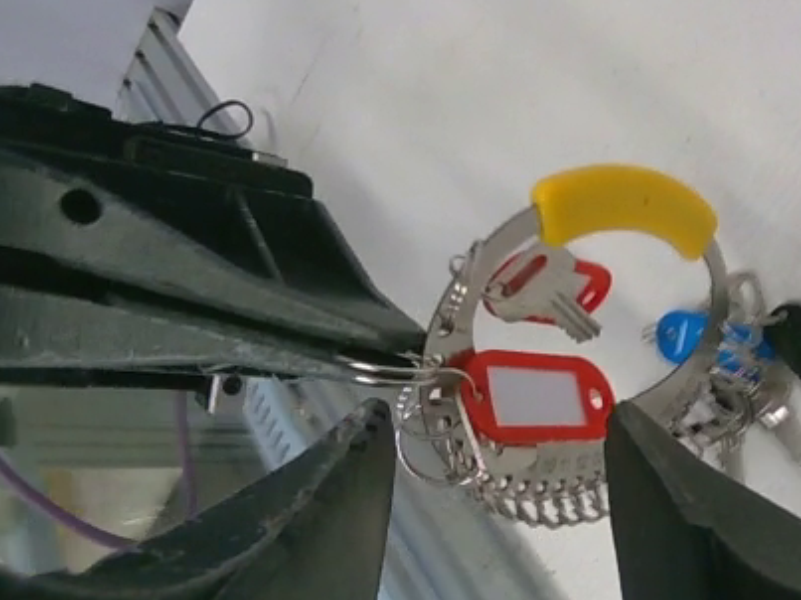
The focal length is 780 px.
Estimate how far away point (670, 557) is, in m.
0.093
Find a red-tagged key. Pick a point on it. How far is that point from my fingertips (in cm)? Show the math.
Where the fingertips would meet: pixel (500, 415), depth ≈ 14.9 cm
Red-tagged key: pixel (525, 398), depth ≈ 17.8 cm
Forward = object depth - fingertip depth = 17.8 - 14.9 = 2.9 cm
Right of the fingertips ≈ 0.6 cm
Down from the fingertips ≈ 0.0 cm
Straight-line distance = sqrt(forward^2 + right^2 + down^2) = sqrt(2.9^2 + 0.6^2 + 0.0^2) = 3.0 cm
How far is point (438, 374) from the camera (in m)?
0.167
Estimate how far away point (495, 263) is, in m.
0.172
